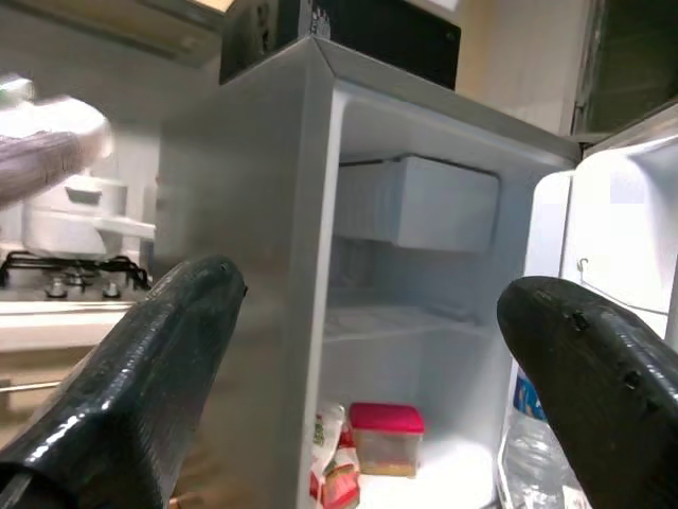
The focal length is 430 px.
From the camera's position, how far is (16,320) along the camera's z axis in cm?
59.0

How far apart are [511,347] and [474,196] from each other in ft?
1.654

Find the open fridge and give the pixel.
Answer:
(413, 318)

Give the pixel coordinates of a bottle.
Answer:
(536, 456)

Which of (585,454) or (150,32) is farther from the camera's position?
(150,32)

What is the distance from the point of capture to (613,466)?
0.067 meters

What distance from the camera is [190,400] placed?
0.073 m

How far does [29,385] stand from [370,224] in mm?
514

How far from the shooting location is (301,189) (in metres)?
0.313

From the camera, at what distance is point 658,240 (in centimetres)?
31.8

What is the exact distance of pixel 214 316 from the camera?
8.4 centimetres

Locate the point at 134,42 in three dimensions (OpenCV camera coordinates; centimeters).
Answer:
(-48.5, -50.0, 103.4)

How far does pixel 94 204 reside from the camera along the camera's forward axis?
0.861 meters

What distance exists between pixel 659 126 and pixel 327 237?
0.261 meters

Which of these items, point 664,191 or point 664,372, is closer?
point 664,372

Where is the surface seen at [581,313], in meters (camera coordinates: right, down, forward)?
(0.043, 0.011, 0.074)

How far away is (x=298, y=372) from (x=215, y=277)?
9.88 inches

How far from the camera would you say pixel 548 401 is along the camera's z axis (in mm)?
83

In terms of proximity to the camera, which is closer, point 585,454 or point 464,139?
point 585,454

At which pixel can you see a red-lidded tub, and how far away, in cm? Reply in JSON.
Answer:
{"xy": [387, 434], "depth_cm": 52.6}
